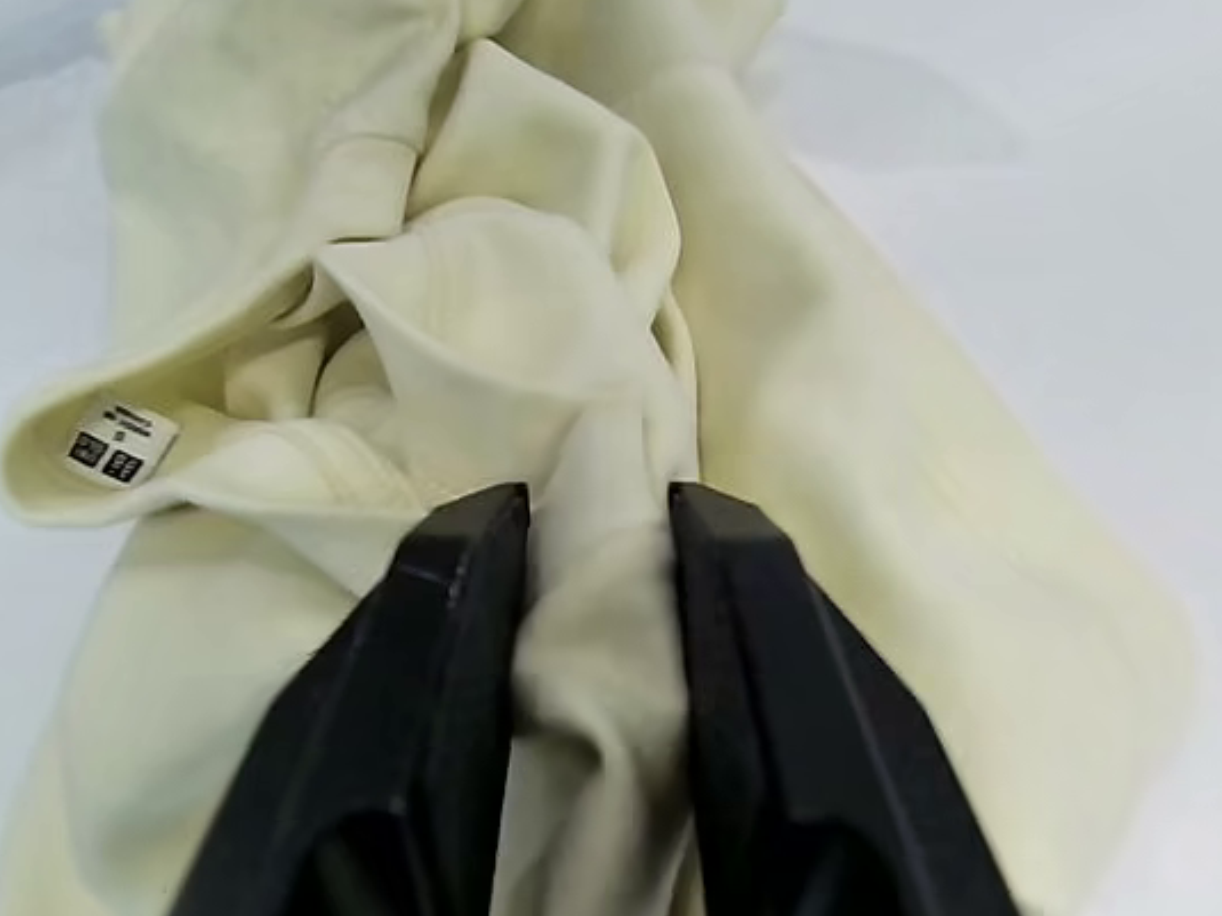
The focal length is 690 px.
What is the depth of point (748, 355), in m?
0.118
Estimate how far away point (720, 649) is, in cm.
6.4
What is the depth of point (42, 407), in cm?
10.9
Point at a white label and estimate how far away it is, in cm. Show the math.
Location: (122, 444)
Edge pixels: (101, 482), (138, 409)
Size in pixels = √((138 - 101)² + (482 - 409)²) = 82 px
Physical size ≈ 1.4 cm
Distance from the camera = focal length · physical size / size in pixels = 690 · 1.4 / 82 = 11.8 cm
